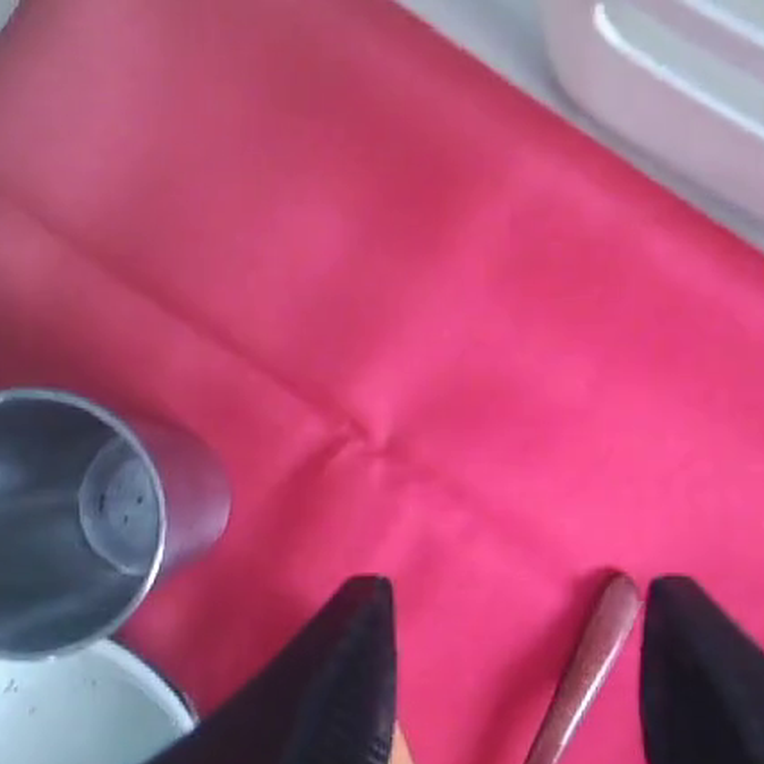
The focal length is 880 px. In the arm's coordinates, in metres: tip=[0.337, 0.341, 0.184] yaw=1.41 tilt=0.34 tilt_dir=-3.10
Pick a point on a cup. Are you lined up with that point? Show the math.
Cup: pixel (76, 501)
Spot straight below the gripper: (549, 476)
Offset right in the image ≈ -0.173 m
Offset up in the image ≈ -0.013 m
Image right, in the arm's axes = (cos(yaw), sin(yaw)) = (cos(1.41), sin(1.41)) = (0.160, 0.987)
Image up, in the arm's axes = (-sin(yaw), cos(yaw)) = (-0.987, 0.160)
Move = offset right × image right + offset up × image up = -0.173 × (0.160, 0.987) + (-0.013) × (-0.987, 0.160) = (-0.015, -0.173) m
Target = tip + move = (0.337, 0.341) + (-0.015, -0.173) = (0.322, 0.168) m
Distance to move = √((-0.015)² + (-0.173)²) = 0.174 m
Lined up (within 0.02 m)? 0.174 ≥ 0.02, so no
